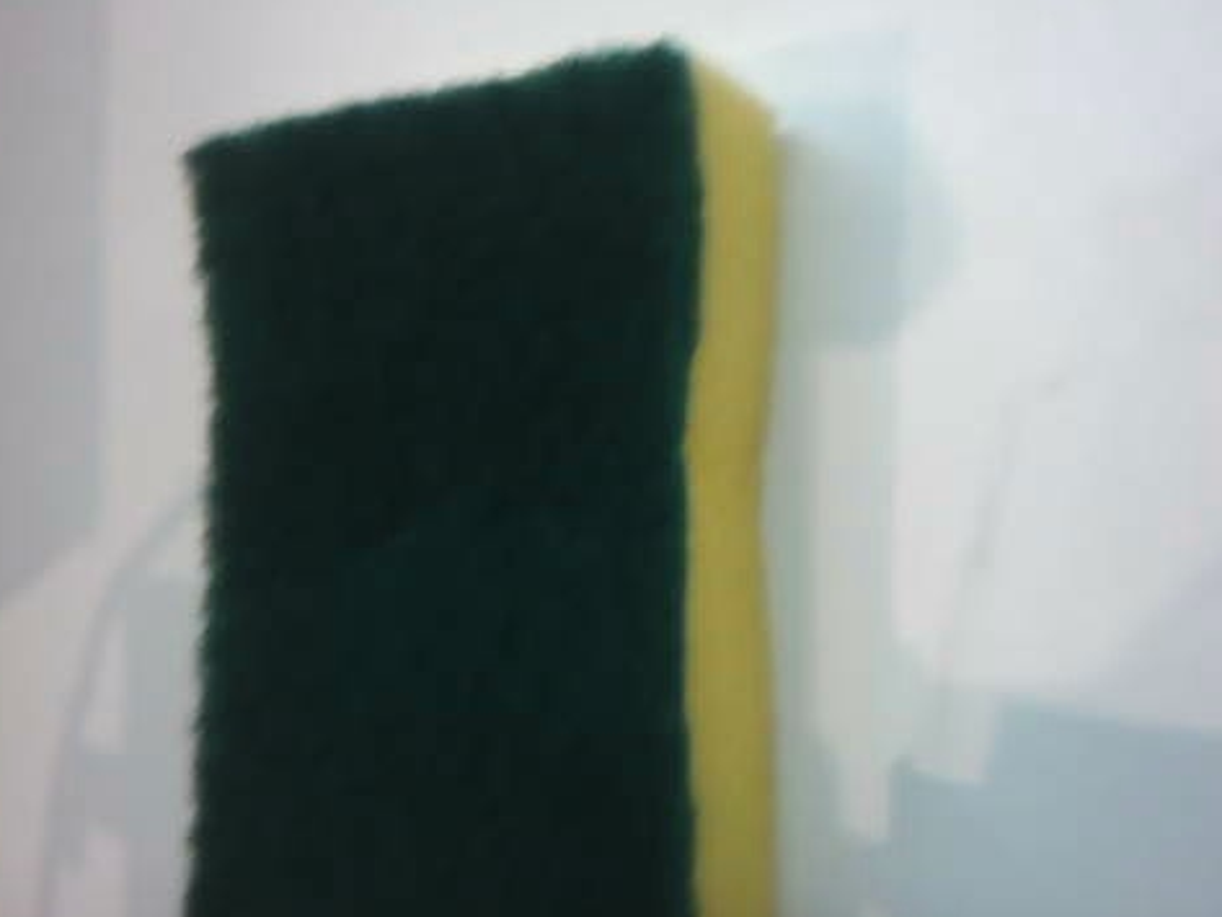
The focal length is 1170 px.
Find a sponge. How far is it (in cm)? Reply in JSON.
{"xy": [486, 662], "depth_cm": 13.9}
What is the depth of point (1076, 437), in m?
0.14
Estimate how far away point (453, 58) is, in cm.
17.5
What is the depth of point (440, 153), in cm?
14.1
